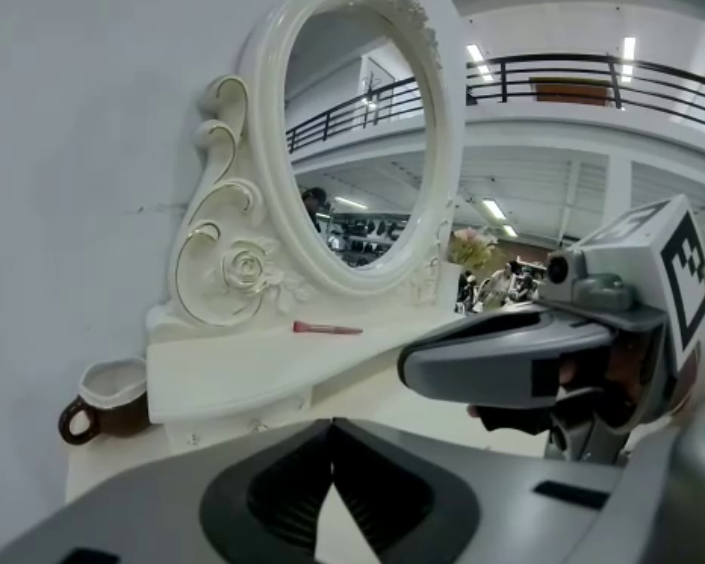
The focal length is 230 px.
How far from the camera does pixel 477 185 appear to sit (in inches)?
145.66

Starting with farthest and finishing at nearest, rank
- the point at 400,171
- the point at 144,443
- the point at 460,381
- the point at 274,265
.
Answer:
the point at 400,171, the point at 274,265, the point at 144,443, the point at 460,381

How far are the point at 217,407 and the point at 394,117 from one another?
4104 mm

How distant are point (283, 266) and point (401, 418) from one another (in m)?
0.295

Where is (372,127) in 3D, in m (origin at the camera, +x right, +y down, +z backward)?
(0.347, -2.347, -3.192)

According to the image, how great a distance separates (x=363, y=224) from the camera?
394.0 centimetres

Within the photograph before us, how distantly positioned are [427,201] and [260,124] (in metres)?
0.480

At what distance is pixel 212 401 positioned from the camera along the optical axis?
0.155 m

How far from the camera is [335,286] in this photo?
385 millimetres

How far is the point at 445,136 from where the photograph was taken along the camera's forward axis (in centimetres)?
57.2

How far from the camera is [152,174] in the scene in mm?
200

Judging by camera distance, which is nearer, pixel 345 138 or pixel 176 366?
pixel 176 366

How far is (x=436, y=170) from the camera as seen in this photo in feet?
1.955

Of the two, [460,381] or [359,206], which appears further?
[359,206]

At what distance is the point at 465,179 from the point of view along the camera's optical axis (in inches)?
147.81

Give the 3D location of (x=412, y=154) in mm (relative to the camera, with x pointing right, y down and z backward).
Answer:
(853, -1786, -3025)

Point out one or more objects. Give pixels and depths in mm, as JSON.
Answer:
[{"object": "drawer", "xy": [232, 409], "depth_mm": 161}]

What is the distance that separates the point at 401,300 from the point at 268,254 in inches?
14.81
